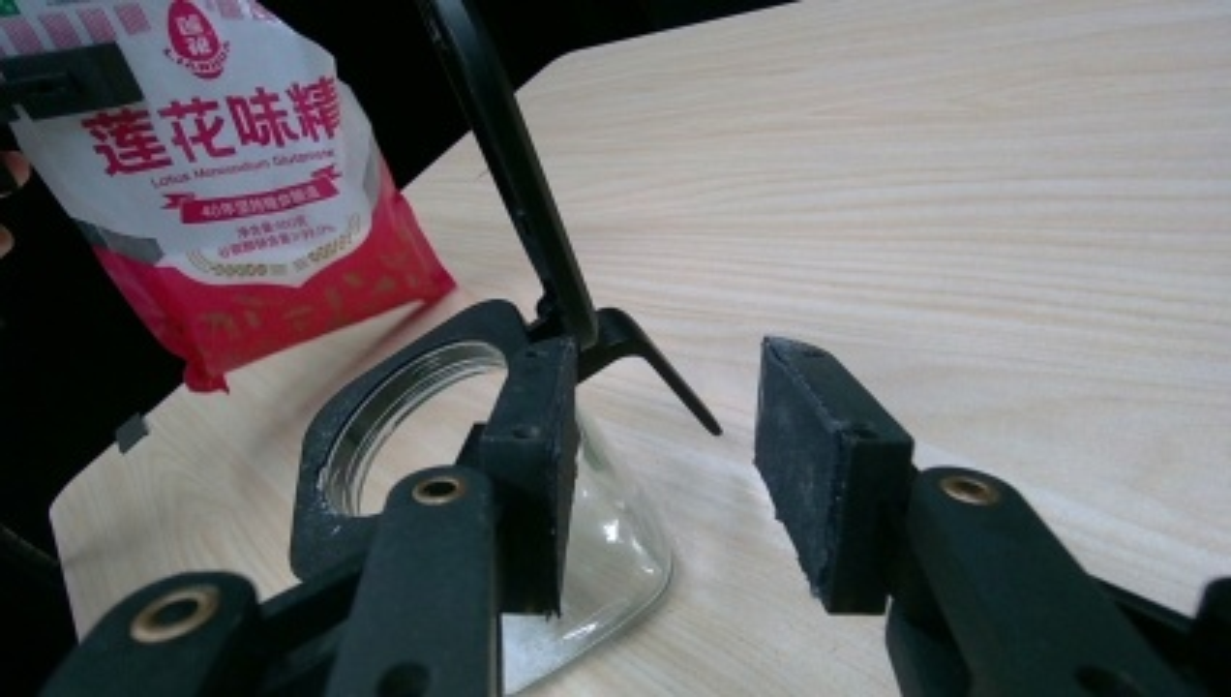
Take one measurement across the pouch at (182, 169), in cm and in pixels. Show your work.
Physical size ≈ 13.3 cm
Endpoints: (79, 224), (343, 85)
Size in pixels = √((343 - 79)² + (224 - 85)²) = 298 px
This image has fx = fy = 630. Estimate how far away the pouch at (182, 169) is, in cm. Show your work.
Distance = focal length · physical size / size in pixels = 630 · 13.3 / 298 = 28.1 cm
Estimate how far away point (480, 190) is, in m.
0.495
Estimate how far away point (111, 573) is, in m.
0.335
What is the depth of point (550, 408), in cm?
8.0
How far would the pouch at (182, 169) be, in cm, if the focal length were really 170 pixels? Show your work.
Distance = focal length · physical size / size in pixels = 170 · 13.3 / 298 = 7.6 cm
